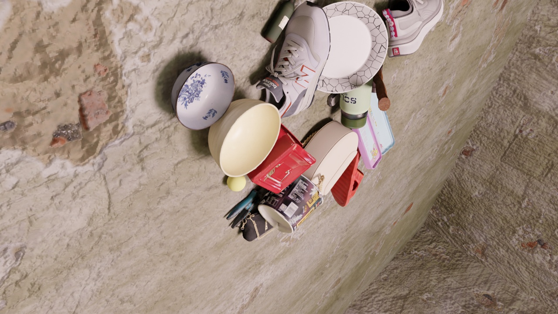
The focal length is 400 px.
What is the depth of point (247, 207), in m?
0.95
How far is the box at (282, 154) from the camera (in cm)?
86.7
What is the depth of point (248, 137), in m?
0.70
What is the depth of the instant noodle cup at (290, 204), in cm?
96.9
